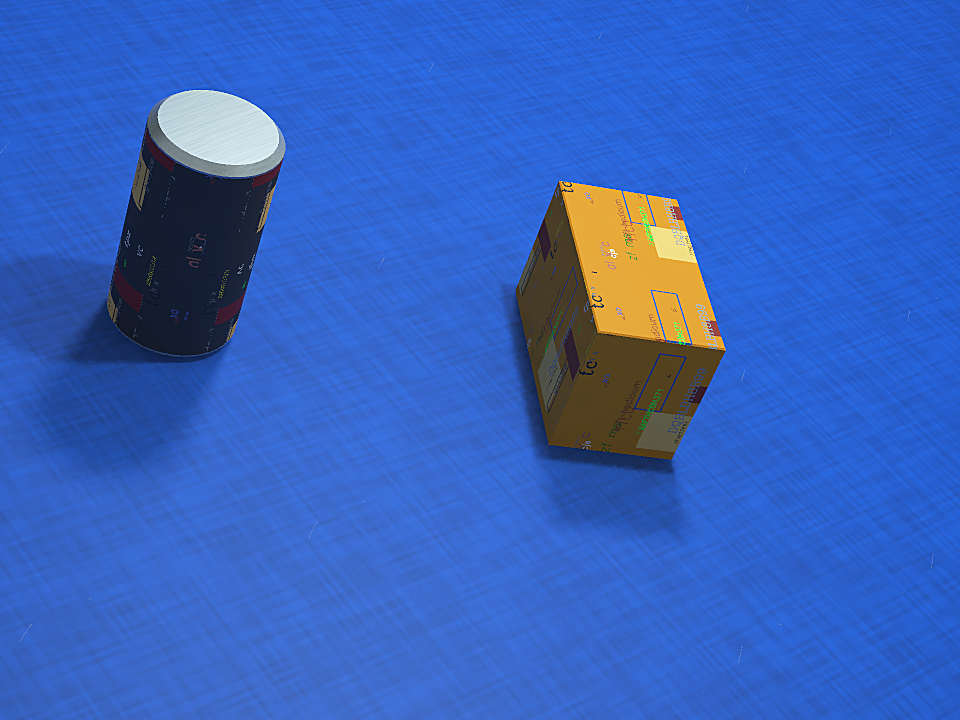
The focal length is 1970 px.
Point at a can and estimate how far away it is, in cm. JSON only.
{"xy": [194, 222], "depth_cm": 92.2}
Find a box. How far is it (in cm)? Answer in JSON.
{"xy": [617, 322], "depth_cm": 97.4}
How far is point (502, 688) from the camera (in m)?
0.883
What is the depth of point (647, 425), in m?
1.014
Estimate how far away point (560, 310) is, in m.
1.023
